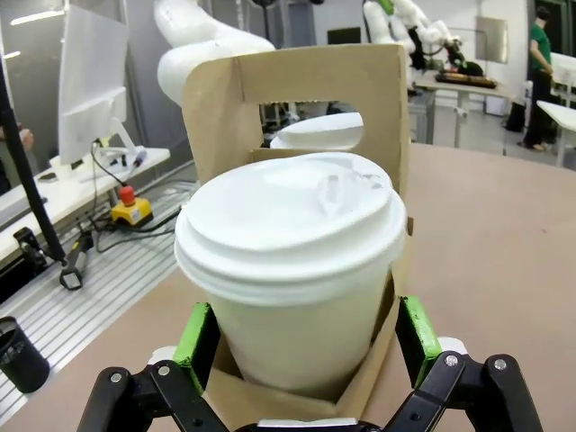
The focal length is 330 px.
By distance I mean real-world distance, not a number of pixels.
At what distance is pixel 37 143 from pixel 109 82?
2128mm

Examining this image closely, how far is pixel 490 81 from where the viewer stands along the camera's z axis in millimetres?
1548

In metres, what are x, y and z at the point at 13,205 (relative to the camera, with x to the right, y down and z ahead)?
(-0.814, -0.055, 0.716)

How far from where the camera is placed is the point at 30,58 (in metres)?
1.92

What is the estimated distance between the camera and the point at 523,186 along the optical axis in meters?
0.47

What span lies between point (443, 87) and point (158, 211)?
152.5cm

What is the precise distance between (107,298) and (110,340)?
32.8 cm

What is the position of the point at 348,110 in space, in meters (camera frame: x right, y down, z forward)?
(0.376, -0.712, 1.933)

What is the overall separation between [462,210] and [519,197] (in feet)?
0.43

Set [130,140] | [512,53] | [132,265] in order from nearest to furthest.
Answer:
[132,265] < [130,140] < [512,53]

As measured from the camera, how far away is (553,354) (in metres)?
0.20

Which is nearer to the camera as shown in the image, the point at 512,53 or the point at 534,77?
the point at 534,77

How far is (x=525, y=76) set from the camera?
433.2 cm

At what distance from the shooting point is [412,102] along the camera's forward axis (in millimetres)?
1830

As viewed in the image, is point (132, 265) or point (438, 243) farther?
point (132, 265)

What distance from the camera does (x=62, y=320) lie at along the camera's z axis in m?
0.50

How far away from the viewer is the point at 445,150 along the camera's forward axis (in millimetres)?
645

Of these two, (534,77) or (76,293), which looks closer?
(76,293)

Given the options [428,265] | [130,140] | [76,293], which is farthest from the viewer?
[130,140]

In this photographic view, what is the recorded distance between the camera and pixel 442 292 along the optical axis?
0.956 ft

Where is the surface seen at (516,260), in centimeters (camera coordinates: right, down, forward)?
(26.4, 4.2, 31.3)

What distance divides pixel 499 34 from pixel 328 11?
3191 millimetres

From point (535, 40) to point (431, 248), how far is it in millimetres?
4027
